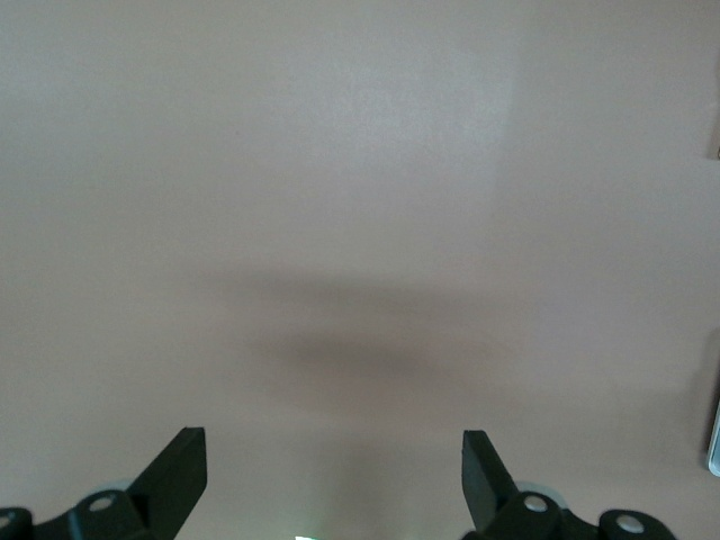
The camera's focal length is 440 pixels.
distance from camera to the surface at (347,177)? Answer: 529 millimeters
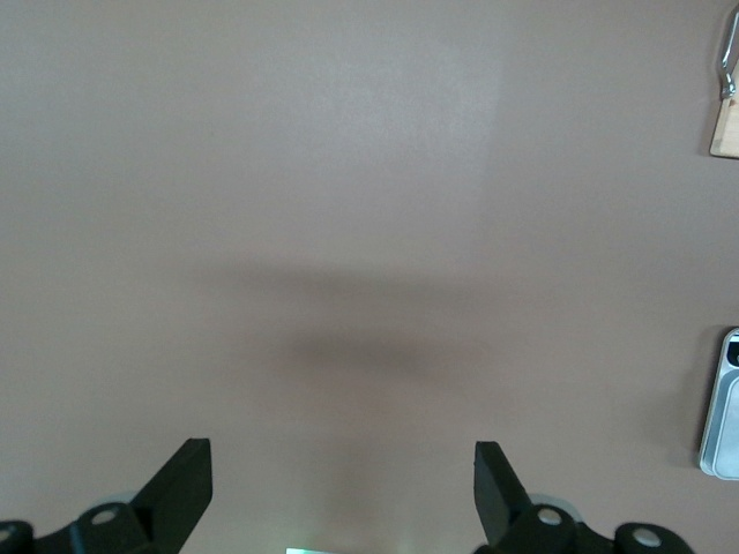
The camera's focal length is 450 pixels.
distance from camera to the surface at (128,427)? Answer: 593 millimeters
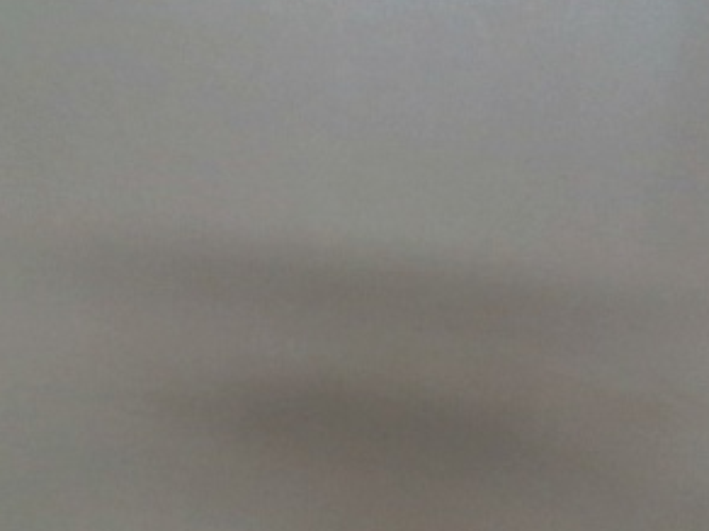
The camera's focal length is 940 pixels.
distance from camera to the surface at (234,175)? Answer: 550 millimeters
